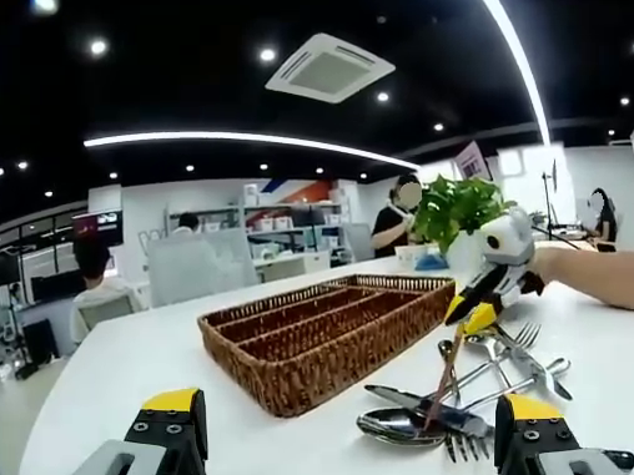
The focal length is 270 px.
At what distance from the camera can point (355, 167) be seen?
5.50 m

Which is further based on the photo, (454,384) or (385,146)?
(385,146)

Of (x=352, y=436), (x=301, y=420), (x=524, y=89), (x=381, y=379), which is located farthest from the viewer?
(x=524, y=89)

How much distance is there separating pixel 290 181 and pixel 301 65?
3.58 metres

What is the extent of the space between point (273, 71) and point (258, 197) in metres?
3.08

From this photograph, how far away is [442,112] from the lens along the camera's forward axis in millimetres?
3147

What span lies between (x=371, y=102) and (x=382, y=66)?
1.05 metres

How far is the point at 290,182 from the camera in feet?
18.08

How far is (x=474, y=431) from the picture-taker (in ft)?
0.35

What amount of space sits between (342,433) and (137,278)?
4.84m

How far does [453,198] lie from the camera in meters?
0.72

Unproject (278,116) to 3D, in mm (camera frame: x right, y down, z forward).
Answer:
(-541, -1601, 3226)

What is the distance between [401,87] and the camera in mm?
2634

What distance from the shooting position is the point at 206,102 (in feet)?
8.52

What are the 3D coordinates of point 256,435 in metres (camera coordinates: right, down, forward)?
(-0.052, 0.144, 0.153)

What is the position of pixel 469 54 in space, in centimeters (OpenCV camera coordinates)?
(137.9, -188.7, 181.5)

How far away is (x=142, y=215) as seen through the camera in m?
4.04

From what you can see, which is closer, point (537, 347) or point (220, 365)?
point (537, 347)

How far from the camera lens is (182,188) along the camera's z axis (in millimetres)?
4523

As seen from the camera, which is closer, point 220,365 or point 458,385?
point 458,385

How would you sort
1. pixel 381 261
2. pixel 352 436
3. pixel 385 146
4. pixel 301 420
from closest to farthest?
pixel 352 436 → pixel 301 420 → pixel 381 261 → pixel 385 146

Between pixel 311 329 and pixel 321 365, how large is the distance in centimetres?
10.2

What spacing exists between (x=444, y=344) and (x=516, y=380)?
10.7 cm
